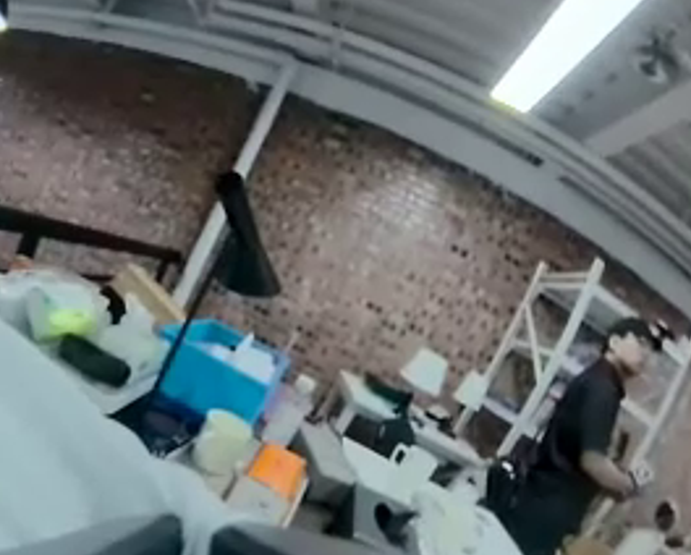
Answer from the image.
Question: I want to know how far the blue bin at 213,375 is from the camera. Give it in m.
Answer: about 0.826 m

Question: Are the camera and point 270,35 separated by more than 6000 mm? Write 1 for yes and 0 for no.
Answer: 0

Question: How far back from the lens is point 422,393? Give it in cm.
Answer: about 273.4 cm

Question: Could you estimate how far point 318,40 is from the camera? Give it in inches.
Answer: about 94.1 in

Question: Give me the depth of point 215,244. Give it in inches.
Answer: about 103.7 in

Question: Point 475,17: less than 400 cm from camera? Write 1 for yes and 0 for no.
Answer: 1

